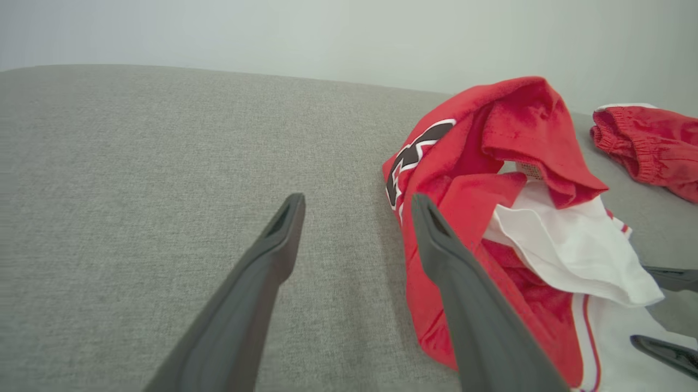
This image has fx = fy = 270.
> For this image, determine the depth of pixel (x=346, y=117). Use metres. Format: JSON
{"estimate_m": 0.280}
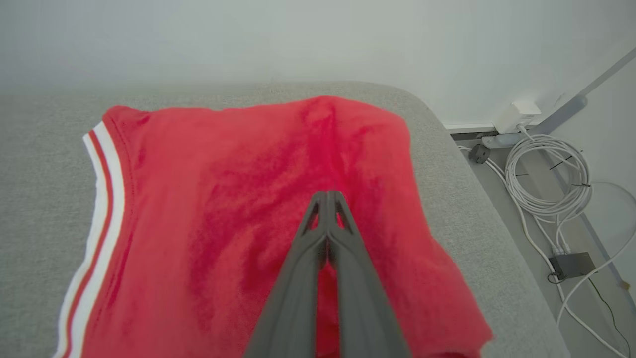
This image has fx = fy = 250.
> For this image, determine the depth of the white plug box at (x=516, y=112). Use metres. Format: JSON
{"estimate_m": 0.625}
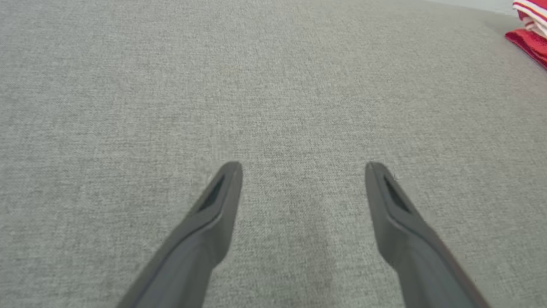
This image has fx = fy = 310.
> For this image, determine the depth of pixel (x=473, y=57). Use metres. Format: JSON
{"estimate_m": 0.259}
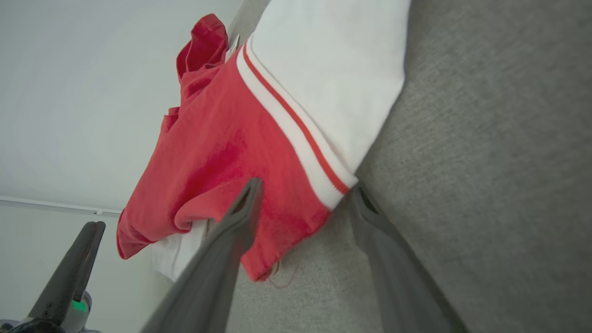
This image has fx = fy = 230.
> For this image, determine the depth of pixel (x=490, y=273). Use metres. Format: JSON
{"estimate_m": 0.068}
